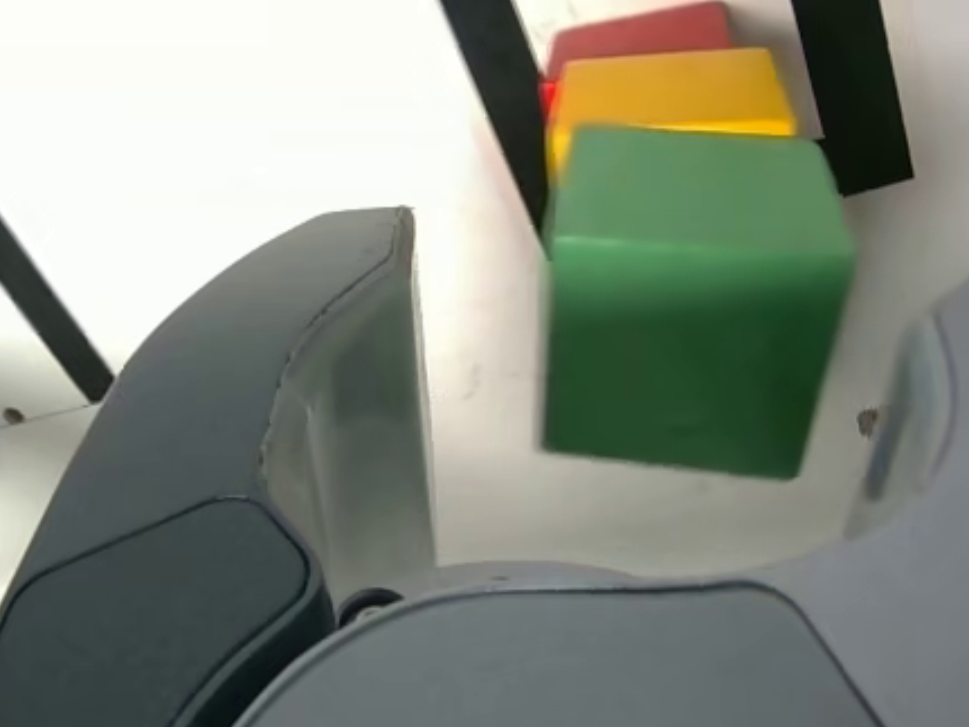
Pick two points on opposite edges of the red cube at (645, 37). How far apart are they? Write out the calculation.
Real size: about 4.2 cm
Edges: (549, 56), (728, 21)
Size in the image = sqrt((728 - 549)^2 + (56 - 21)^2) = 182 px
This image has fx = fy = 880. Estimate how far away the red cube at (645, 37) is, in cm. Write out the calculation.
Distance = focal length * real size / size in the image = 880 * 4.2 / 182 = 20.3 cm
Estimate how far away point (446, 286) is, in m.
0.273
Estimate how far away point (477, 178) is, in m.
0.251
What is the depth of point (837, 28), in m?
0.208
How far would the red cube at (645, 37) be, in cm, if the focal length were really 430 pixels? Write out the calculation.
Distance = focal length * real size / size in the image = 430 * 4.2 / 182 = 9.9 cm
